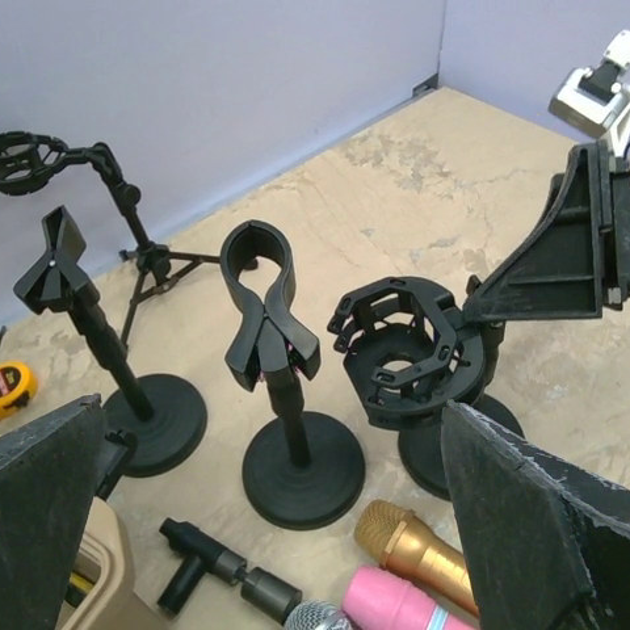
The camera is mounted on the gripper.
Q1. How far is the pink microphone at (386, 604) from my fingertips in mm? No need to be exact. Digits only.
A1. 306

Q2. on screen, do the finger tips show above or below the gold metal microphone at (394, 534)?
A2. above

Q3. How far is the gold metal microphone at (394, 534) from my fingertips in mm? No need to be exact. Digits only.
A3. 308

